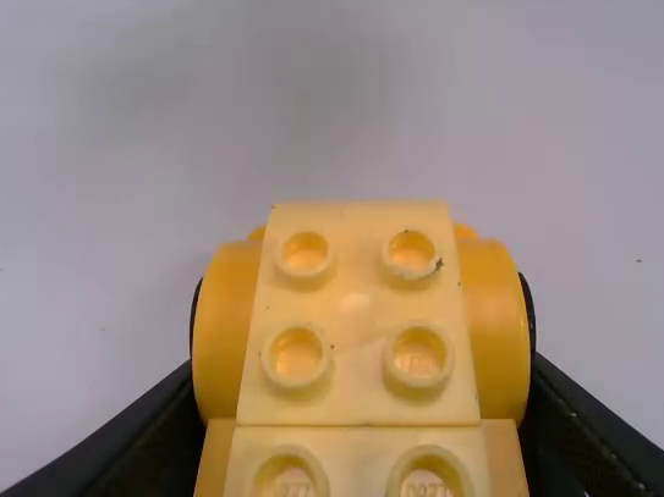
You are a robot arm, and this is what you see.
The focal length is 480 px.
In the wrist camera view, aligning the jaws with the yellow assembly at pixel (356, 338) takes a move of 0.0 inches to the left and 1.1 inches up.
